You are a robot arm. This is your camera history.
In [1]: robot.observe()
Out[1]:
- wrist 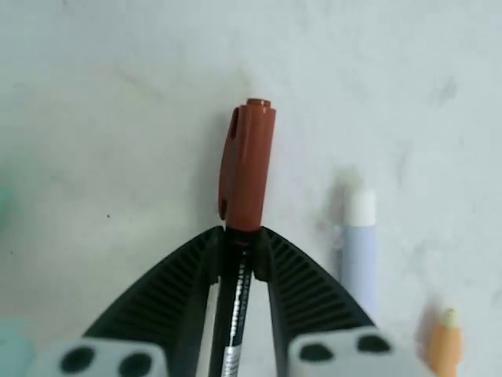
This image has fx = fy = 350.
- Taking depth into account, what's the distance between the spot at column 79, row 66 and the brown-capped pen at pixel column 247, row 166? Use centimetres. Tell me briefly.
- Roughly 7.3 centimeters.
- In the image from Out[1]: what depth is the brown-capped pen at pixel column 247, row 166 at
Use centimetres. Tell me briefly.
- The depth is 12.2 centimeters.
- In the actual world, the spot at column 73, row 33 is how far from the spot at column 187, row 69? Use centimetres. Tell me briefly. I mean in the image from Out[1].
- It's about 4.4 centimeters.
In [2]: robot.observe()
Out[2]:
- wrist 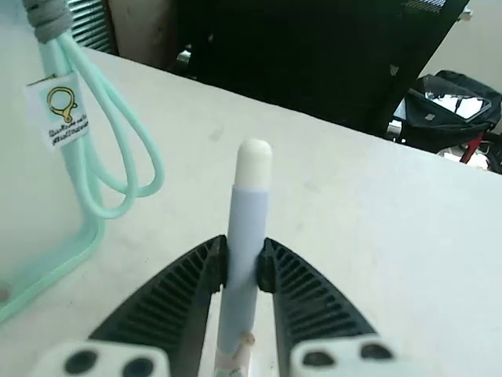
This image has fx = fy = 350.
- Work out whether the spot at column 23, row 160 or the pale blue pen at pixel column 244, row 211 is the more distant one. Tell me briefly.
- The spot at column 23, row 160 is further away.
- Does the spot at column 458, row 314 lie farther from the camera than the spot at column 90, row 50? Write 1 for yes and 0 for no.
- 0
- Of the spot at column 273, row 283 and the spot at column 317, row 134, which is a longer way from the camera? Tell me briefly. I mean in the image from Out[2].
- It would be the spot at column 317, row 134.
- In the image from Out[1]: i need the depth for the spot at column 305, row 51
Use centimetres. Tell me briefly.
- That's 12.9 centimeters.
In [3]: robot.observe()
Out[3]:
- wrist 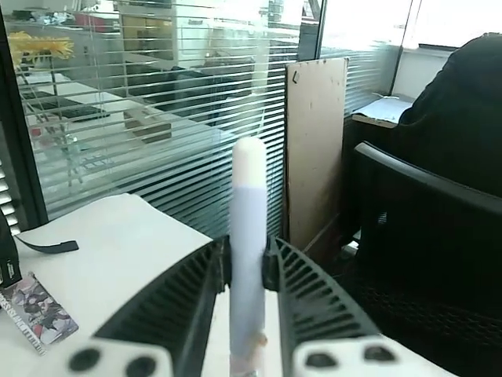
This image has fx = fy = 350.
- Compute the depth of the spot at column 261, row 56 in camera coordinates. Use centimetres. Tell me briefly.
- Somewhere near 100.0 centimeters.
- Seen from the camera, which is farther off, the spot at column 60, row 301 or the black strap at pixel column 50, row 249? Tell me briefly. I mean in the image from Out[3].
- It's the black strap at pixel column 50, row 249.
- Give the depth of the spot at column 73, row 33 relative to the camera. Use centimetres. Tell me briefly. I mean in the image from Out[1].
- About 13.0 centimeters.
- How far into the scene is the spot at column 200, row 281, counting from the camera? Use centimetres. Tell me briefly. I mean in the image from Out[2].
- It's 10.2 centimeters away.
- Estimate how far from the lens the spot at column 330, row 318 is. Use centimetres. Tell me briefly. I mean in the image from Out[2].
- The depth is 8.8 centimeters.
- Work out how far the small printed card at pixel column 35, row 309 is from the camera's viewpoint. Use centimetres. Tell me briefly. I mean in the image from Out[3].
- Approximately 44.3 centimeters.
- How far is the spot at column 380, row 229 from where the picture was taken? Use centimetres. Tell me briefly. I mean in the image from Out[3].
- I'd say 66.3 centimeters.
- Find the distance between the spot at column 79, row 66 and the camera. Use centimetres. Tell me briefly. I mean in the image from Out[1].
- Approximately 13.1 centimeters.
